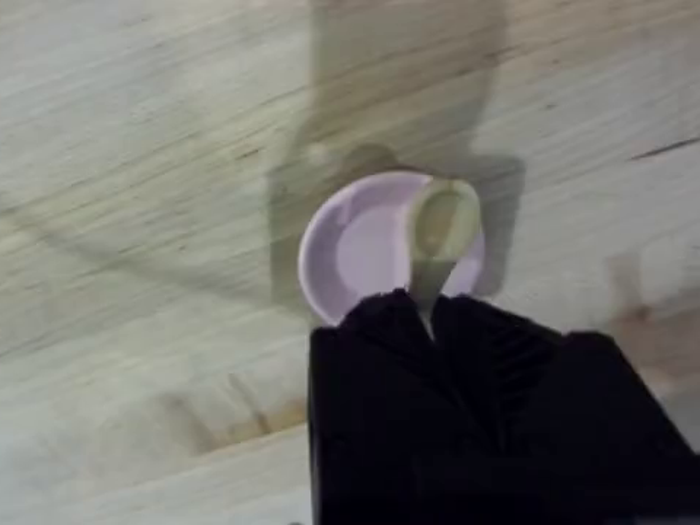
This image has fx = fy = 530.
wooden spoon (x, y) = (x=444, y=220)
